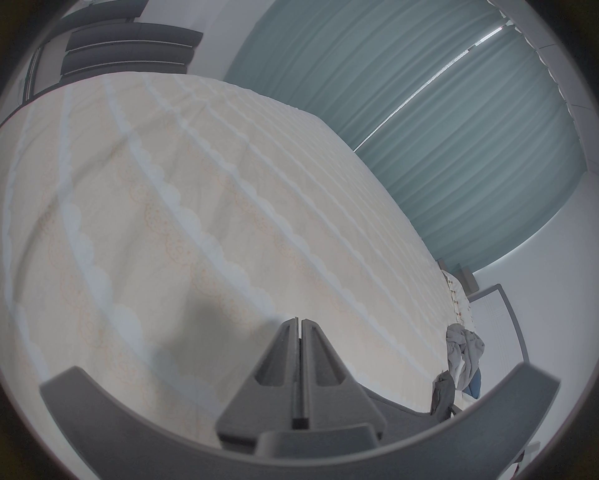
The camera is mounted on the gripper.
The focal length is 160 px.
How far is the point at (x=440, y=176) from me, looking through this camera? 99.0 cm
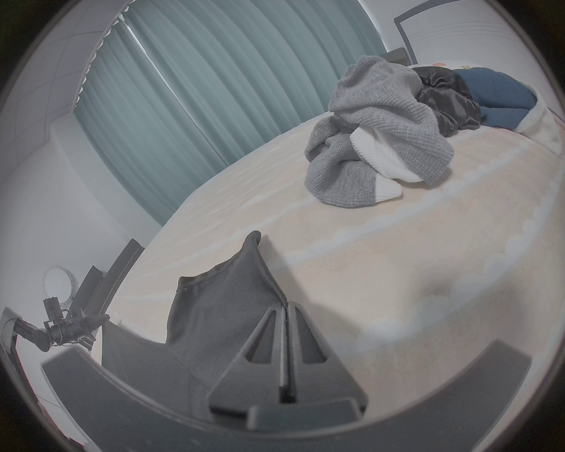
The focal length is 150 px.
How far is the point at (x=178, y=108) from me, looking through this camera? 100.8 cm
